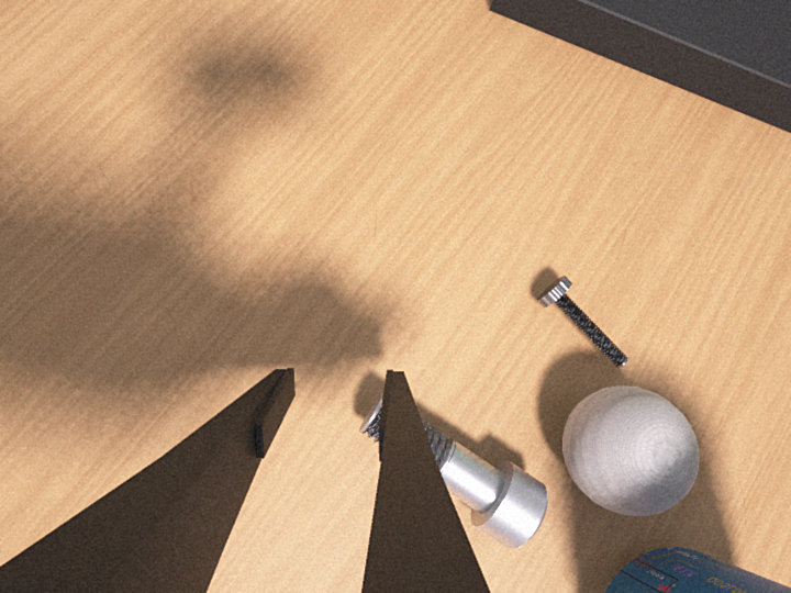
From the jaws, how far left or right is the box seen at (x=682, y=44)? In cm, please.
13.3 cm right

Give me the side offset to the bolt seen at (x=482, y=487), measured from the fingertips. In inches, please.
1.8 in right

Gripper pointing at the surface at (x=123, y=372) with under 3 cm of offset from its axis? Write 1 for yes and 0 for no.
0

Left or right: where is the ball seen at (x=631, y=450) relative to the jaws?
Right

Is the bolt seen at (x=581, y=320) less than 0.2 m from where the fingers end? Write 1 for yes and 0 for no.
1

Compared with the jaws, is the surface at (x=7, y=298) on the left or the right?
Left

